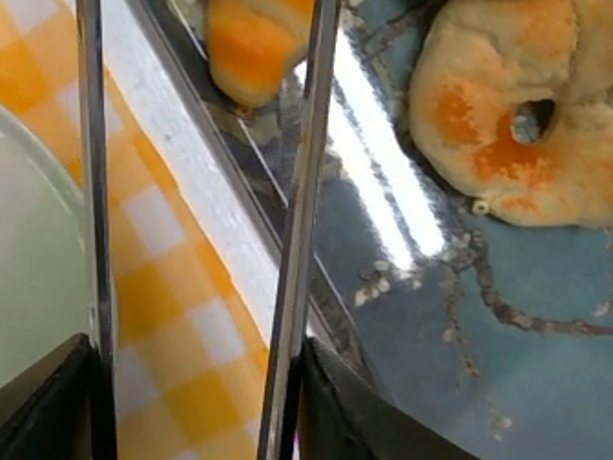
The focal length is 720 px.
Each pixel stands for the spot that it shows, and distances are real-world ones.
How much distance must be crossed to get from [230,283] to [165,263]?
28mm

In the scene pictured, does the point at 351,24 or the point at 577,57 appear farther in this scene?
the point at 351,24

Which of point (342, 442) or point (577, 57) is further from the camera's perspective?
point (577, 57)

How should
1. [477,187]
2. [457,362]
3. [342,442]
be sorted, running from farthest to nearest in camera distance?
1. [457,362]
2. [477,187]
3. [342,442]

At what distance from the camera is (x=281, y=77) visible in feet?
0.902

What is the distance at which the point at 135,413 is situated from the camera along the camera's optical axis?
284mm

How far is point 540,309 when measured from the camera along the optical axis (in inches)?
12.16

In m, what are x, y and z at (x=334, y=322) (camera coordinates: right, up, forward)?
(0.011, -0.038, 0.297)

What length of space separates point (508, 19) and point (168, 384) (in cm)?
18.6

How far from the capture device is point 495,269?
30.5 cm

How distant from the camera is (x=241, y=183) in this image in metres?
0.292

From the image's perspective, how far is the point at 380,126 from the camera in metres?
0.296

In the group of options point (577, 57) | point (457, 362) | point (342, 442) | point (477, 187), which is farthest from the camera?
point (457, 362)

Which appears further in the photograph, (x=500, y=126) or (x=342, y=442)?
(x=500, y=126)

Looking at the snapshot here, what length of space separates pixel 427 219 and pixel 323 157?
50 mm

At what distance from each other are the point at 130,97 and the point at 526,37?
14.9cm

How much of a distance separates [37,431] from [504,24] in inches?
8.63

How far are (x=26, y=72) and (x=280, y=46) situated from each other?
0.327 ft

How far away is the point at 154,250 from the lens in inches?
11.04

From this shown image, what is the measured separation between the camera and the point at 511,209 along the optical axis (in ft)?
0.954

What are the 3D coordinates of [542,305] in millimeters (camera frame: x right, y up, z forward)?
(98, -32, 309)

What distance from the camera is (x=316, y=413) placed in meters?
0.116

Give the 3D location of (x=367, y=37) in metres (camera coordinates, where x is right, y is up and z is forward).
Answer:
(0.024, 0.076, 0.294)
